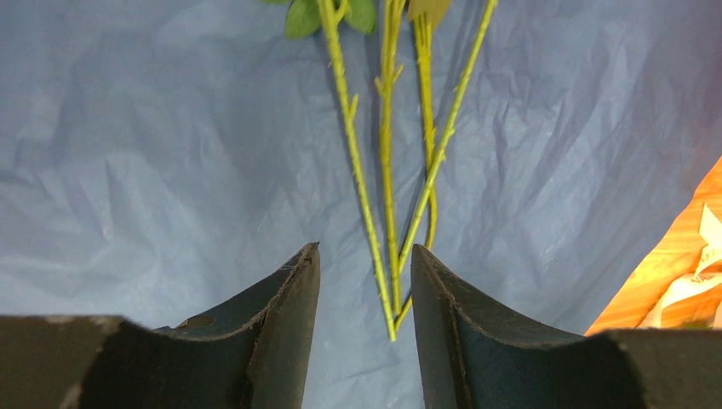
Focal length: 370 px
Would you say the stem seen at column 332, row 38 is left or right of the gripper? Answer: left
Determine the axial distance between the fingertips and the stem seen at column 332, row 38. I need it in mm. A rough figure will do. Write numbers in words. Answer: one hundred thirteen millimetres
